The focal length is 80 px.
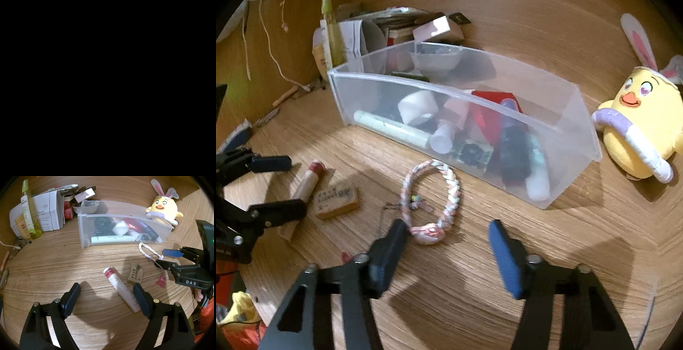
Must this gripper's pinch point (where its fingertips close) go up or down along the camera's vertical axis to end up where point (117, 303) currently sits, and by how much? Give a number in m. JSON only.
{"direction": "down", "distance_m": 0.027}

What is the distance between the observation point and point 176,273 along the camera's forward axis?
0.108 meters

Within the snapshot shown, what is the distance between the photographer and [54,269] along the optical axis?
135 millimetres

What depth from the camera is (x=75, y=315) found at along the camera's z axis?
0.093m

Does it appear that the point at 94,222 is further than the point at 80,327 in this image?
Yes

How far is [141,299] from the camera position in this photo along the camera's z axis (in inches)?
3.20

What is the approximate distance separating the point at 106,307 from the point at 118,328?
0.038m

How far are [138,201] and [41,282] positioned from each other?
1.689ft

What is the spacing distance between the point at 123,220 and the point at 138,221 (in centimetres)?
3.4

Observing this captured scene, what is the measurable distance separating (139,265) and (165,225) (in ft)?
0.462

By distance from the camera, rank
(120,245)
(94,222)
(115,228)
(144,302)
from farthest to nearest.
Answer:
(120,245) → (115,228) → (94,222) → (144,302)

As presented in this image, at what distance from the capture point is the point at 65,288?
0.384 ft

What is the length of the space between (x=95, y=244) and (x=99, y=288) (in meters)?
0.099

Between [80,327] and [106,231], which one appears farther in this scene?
[106,231]

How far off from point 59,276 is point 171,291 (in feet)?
0.740

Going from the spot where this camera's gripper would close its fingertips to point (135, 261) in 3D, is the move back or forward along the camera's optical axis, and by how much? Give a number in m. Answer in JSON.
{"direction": "forward", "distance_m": 0.036}

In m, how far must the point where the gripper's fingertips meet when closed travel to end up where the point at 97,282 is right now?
0.015

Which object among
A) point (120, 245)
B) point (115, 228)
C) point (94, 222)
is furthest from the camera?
point (120, 245)

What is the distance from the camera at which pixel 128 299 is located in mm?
106

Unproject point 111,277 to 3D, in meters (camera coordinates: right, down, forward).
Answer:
(0.007, 0.023, 0.124)

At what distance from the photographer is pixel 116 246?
0.190m

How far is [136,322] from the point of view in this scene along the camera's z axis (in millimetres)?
92

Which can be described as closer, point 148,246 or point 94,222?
point 94,222

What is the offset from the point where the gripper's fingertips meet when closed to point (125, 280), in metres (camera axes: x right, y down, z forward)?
(0.032, -0.003, 0.006)

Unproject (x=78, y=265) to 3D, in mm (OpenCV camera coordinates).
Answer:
(-52, 5, 148)

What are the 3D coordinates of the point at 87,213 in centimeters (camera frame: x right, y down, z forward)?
(-7.0, -17.3, 25.0)

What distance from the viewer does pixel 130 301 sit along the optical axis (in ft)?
0.343
